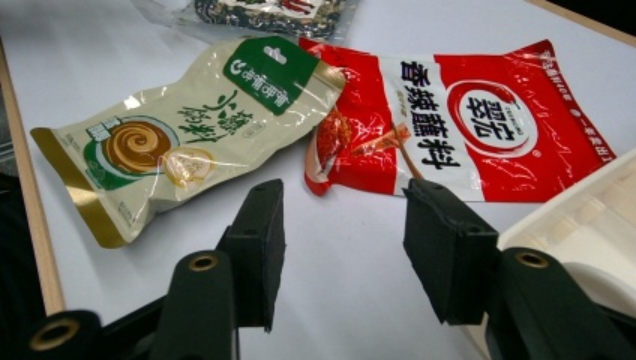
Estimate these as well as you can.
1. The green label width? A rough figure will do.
Just about 46 millimetres.
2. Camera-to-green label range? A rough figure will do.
238 millimetres from the camera.
